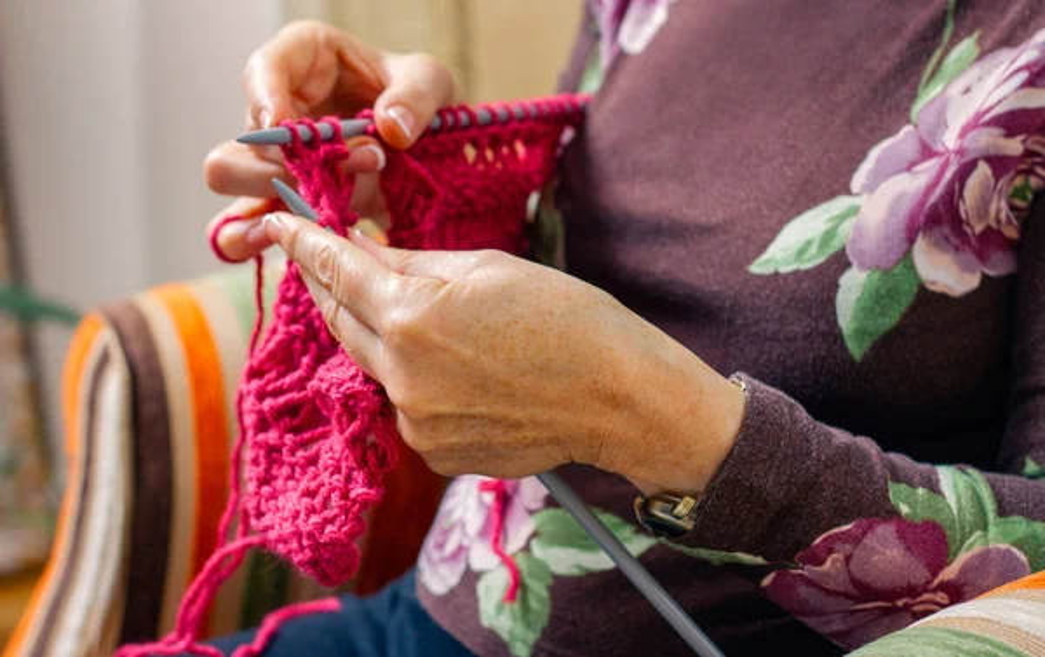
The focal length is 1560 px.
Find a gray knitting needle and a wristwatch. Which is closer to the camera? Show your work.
Gray knitting needle: at (364, 122), depth: about 62.7 cm
Wristwatch: at (673, 506), depth: about 55.8 cm
Compare the depths: 55.8 < 62.7
Closer: wristwatch
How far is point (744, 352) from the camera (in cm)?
62.9
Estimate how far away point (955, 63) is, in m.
0.60
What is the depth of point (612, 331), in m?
0.53
